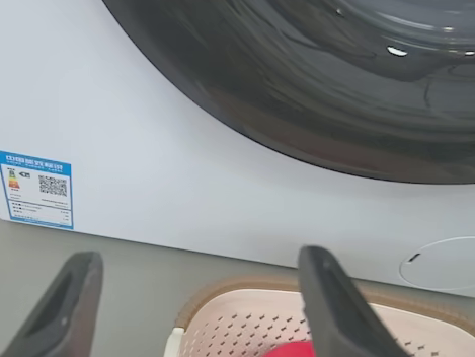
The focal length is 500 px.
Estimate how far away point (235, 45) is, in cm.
30.2
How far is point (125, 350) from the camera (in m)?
0.48
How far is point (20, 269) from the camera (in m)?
0.52
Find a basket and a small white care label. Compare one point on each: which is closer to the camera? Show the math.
Basket: pixel (242, 317), depth ≈ 41.0 cm
Small white care label: pixel (34, 177), depth ≈ 46.5 cm
Compare the depths: 41.0 < 46.5
Closer: basket
